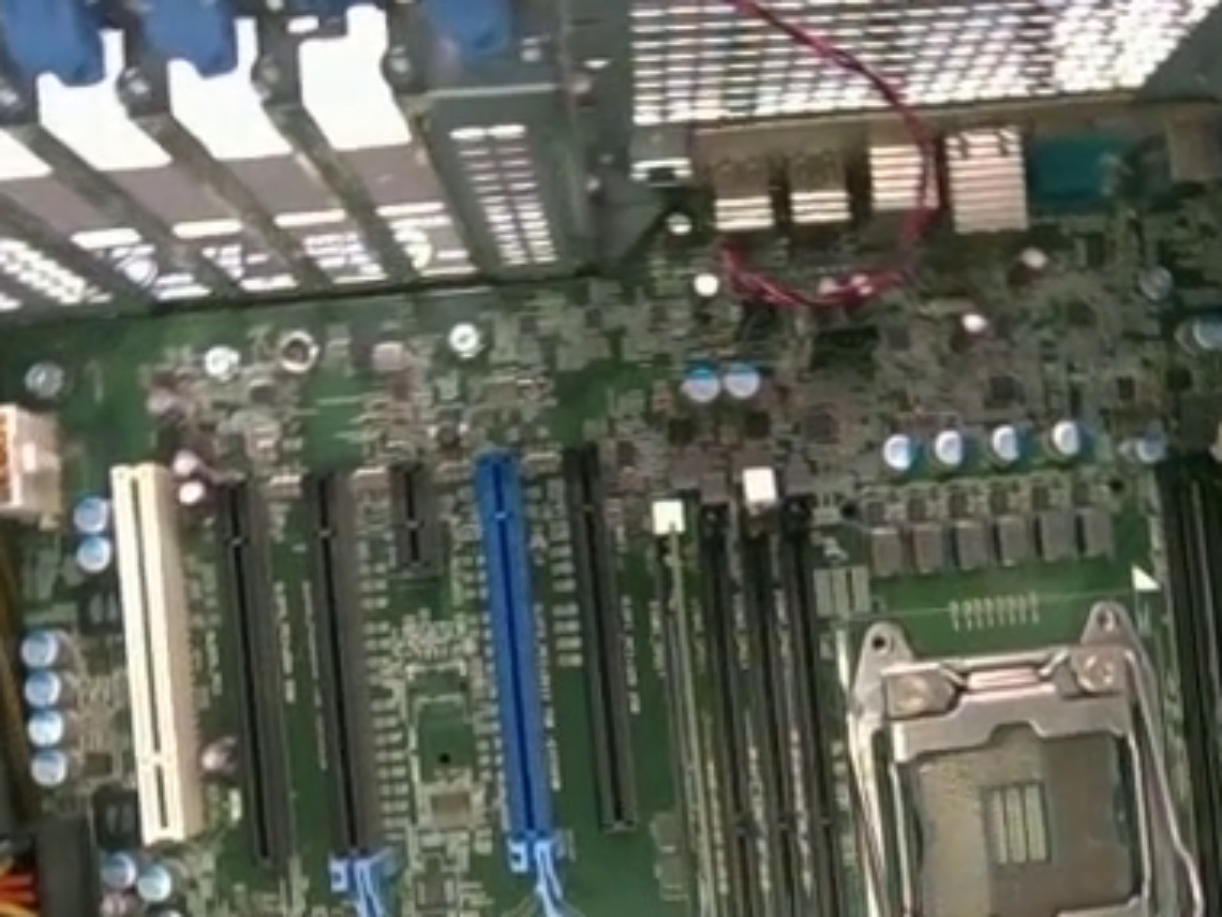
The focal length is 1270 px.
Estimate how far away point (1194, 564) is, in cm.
31.3
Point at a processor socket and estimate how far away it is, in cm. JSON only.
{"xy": [1027, 857], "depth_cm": 30.9}
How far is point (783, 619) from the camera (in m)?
0.310
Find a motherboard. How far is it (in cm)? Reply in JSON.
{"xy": [570, 680], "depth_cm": 30.8}
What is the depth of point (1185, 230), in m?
0.320
